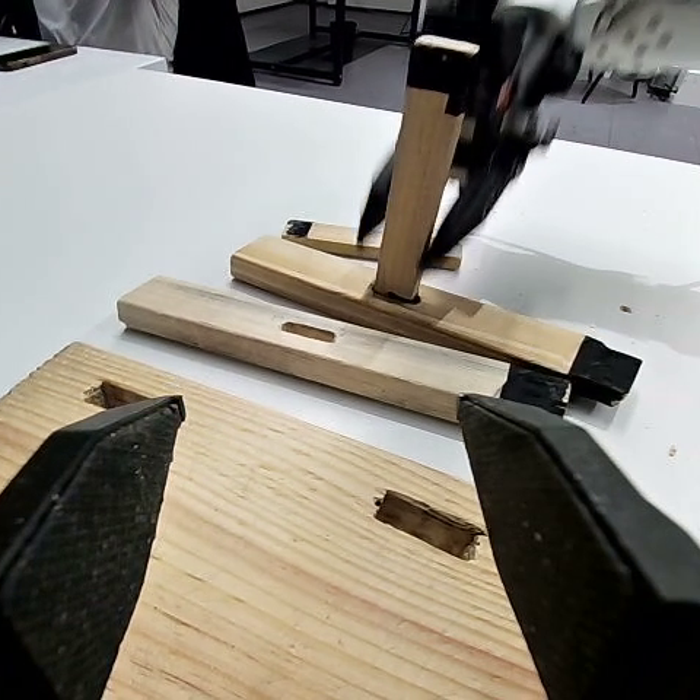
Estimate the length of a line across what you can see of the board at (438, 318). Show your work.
True span ≈ 24.3 cm
Endpoints: (234, 254), (632, 380)
Apparent span = √((632 − 234)² + (380 − 254)²) = 417 px
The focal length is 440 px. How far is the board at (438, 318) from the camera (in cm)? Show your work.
Depth = focal length × true span / apparent span = 440 × 24.3 / 417 = 25.6 cm
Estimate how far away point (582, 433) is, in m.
0.07
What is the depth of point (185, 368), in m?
0.25
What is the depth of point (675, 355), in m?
0.27
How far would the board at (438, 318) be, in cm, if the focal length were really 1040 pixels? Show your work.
Depth = focal length × true span / apparent span = 1040 × 24.3 / 417 = 60.6 cm
